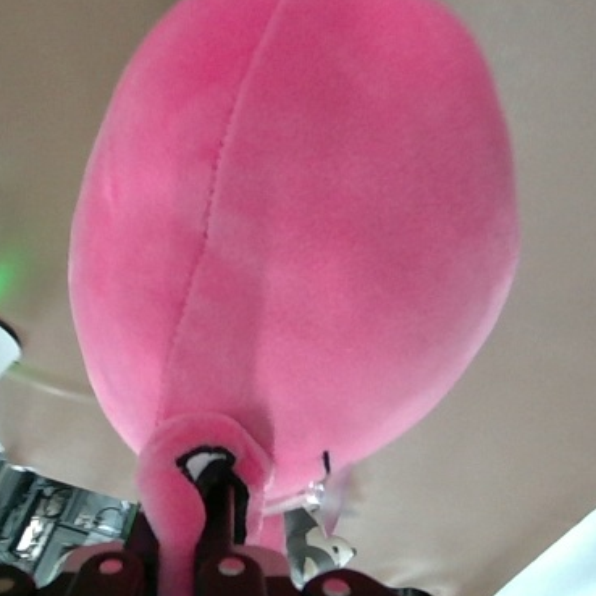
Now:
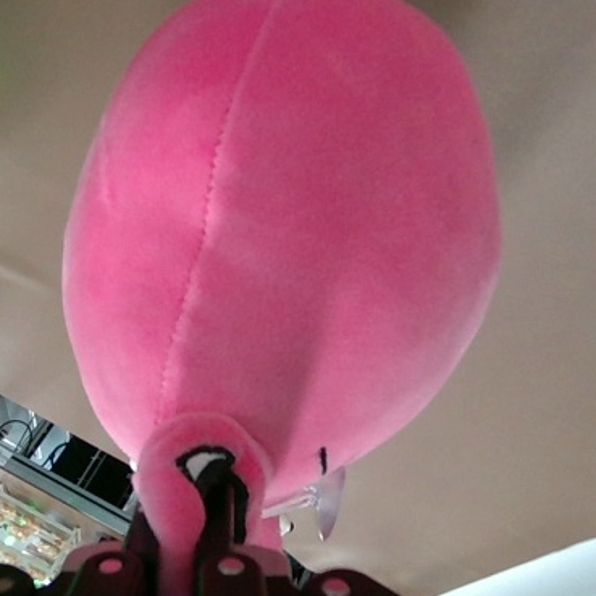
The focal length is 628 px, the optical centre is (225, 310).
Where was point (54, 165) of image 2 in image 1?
hidden
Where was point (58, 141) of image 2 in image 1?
hidden
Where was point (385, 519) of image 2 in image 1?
[434, 528]
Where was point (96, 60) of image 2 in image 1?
hidden
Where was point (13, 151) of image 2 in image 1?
[63, 312]
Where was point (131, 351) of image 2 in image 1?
moved
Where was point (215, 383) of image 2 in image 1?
moved
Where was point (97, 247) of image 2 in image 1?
moved
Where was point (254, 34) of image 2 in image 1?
moved
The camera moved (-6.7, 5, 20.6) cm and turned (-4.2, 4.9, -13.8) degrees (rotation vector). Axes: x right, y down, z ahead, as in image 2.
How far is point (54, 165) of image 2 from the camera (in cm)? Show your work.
Same point in image 1: hidden, so can't triangulate
Depth by eye ≈ 70.0 cm
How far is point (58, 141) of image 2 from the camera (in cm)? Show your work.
Same point in image 1: hidden, so can't triangulate
Depth by eye ≈ 66.5 cm
